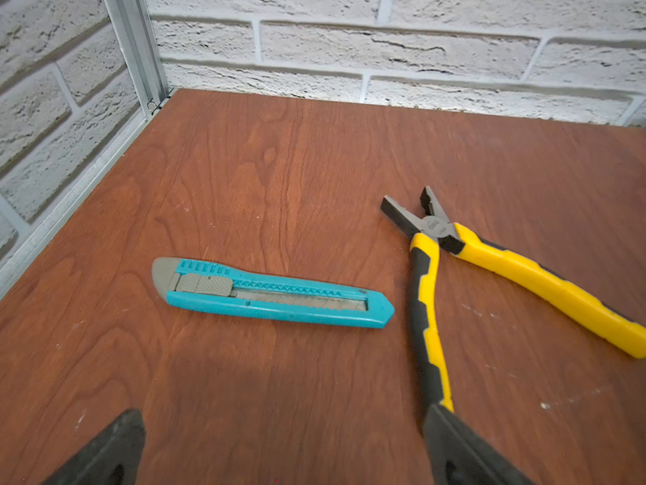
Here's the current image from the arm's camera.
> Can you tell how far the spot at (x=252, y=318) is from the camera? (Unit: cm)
The range from the camera to the spot at (x=252, y=318) is 18.4 centimeters.
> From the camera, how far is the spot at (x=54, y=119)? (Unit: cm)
Looking through the camera, the spot at (x=54, y=119) is about 26.4 centimeters away.
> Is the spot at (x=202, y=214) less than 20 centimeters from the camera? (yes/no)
no
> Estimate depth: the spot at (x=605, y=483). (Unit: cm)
In camera coordinates, the spot at (x=605, y=483) has a depth of 15.6 centimeters.
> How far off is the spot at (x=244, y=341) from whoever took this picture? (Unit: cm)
The distance from the camera to the spot at (x=244, y=341) is 17.5 centimeters.
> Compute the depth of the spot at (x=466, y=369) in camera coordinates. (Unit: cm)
Looking through the camera, the spot at (x=466, y=369) is about 18.1 centimeters away.
